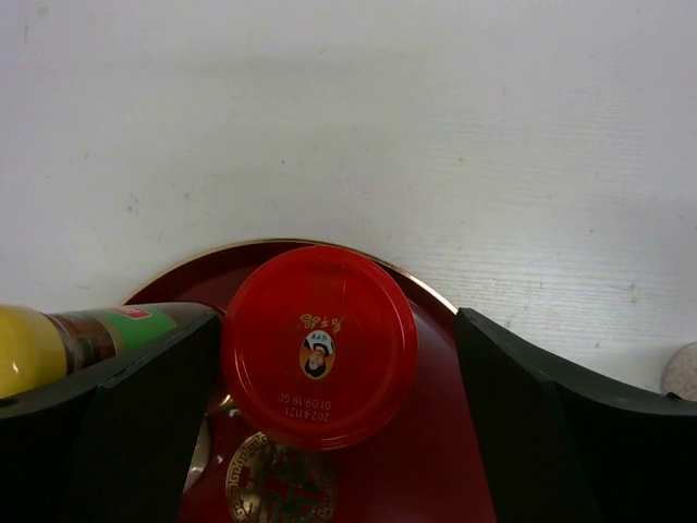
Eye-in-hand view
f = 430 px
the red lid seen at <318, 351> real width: 0.064 m
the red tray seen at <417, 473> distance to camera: 0.252 m
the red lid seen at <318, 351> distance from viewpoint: 0.138 m
